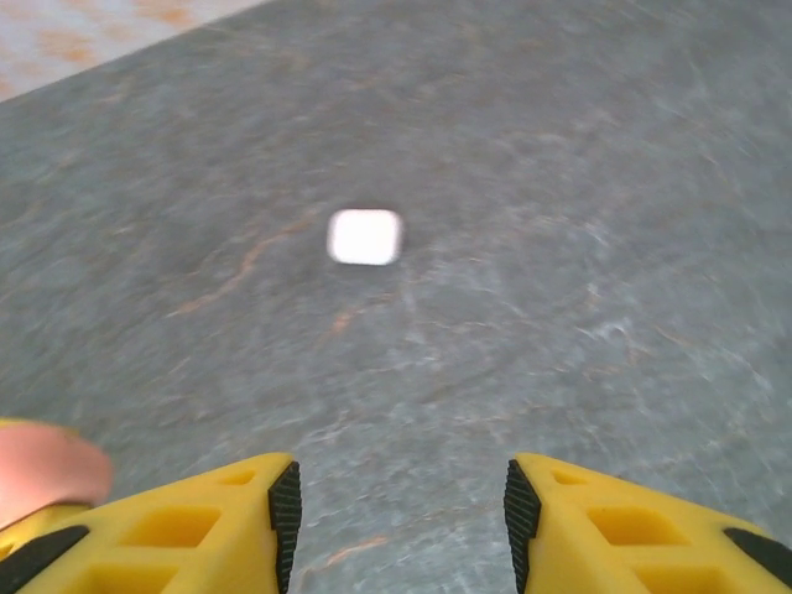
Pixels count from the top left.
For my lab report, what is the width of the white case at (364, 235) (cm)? 4.4
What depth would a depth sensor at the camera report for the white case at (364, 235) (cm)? 38.4
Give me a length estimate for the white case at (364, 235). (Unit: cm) 6.2
